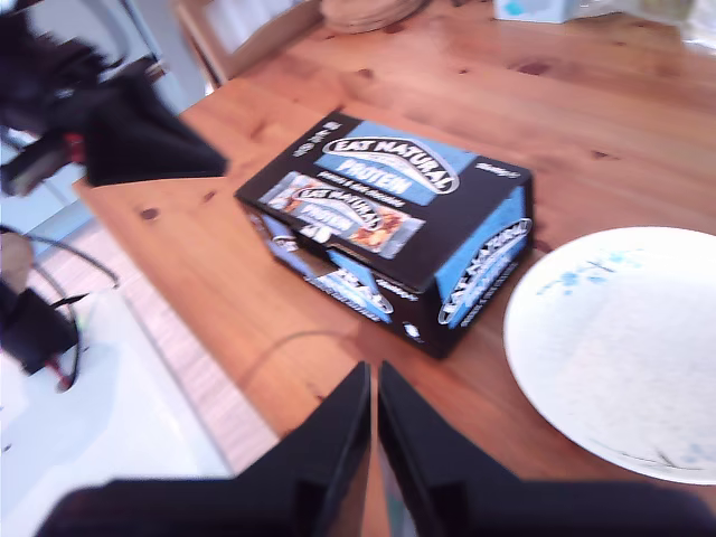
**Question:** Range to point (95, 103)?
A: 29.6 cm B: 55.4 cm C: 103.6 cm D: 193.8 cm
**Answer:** A

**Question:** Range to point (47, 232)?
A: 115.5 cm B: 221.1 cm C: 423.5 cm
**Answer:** B

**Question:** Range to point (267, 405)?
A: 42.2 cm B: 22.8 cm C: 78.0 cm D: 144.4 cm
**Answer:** A

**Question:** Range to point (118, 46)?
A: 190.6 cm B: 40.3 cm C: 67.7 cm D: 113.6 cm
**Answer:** A

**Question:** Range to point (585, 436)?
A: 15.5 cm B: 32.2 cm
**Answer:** B

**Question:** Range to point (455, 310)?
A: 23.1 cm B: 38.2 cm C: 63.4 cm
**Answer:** B

